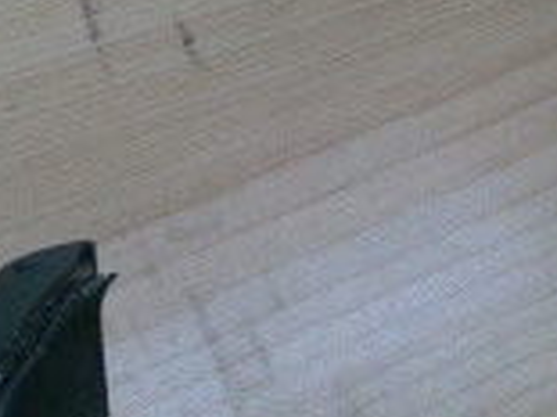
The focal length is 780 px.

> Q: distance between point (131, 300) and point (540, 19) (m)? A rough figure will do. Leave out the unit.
0.12
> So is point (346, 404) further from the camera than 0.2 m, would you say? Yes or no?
No.
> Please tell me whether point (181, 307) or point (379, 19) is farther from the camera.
point (379, 19)
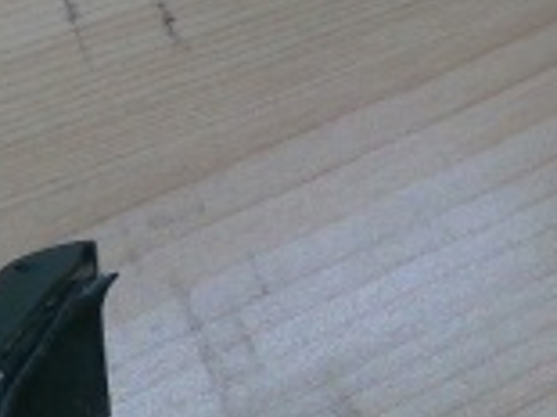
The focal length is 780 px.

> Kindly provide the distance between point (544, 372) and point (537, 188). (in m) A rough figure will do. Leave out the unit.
0.04
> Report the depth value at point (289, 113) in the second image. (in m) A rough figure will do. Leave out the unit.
0.18
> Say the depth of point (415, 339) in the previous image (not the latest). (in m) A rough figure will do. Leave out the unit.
0.16
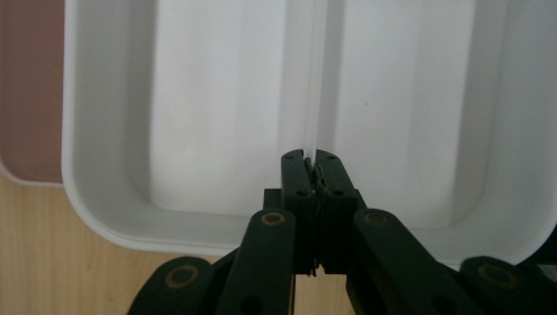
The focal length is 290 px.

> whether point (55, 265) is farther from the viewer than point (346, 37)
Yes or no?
Yes.
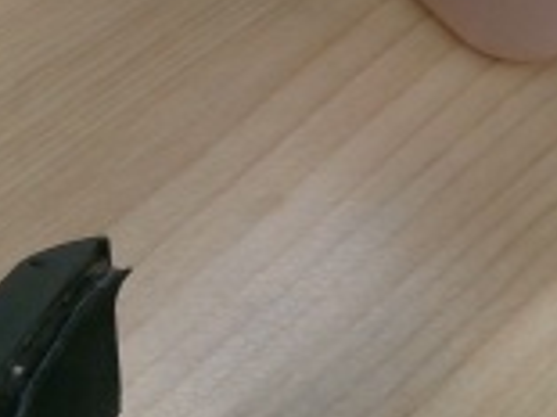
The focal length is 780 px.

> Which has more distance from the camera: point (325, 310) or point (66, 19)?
point (66, 19)
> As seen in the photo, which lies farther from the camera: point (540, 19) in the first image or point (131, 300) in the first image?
point (540, 19) in the first image
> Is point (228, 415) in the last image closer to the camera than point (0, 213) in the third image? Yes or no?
Yes.
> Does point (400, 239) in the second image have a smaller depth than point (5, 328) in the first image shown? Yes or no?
No.
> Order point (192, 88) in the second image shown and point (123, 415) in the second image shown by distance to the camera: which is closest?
point (123, 415) in the second image shown
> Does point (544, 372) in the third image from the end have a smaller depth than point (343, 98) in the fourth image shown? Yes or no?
Yes.
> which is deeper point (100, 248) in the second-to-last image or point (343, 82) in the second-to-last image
point (100, 248) in the second-to-last image
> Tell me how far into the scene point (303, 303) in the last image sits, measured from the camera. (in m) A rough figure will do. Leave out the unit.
0.17
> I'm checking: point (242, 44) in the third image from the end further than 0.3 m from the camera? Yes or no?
No.
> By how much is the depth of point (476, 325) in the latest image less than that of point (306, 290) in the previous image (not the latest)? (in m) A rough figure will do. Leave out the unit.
0.13
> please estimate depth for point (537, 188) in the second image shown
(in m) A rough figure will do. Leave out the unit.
0.17
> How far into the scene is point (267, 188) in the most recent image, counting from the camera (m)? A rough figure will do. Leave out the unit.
0.18
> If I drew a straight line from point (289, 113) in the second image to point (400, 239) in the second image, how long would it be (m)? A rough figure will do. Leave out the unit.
0.04
